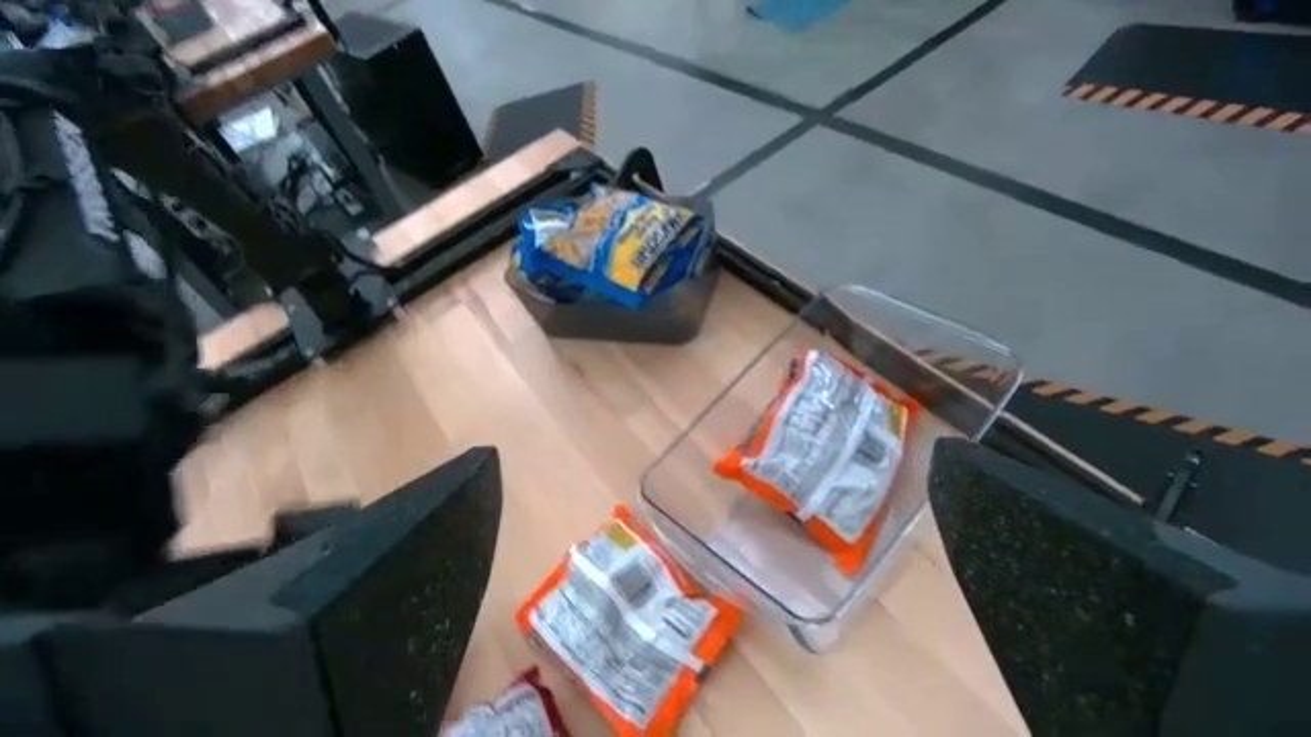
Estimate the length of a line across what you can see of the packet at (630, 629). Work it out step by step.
Real size ≈ 13.5 cm
Edges: (559, 565), (696, 688)
Apparent size = √((696 - 559)² + (688 - 565)²) = 184 px
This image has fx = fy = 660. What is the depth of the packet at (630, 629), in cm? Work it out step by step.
Depth = focal length · real size / apparent size = 660 · 13.5 / 184 = 48.4 cm
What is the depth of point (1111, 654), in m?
0.069
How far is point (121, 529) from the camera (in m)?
0.230
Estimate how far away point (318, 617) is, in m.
0.060
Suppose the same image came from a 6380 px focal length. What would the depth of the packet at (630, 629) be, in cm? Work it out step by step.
Depth = focal length · real size / apparent size = 6380 · 13.5 / 184 = 468.1 cm
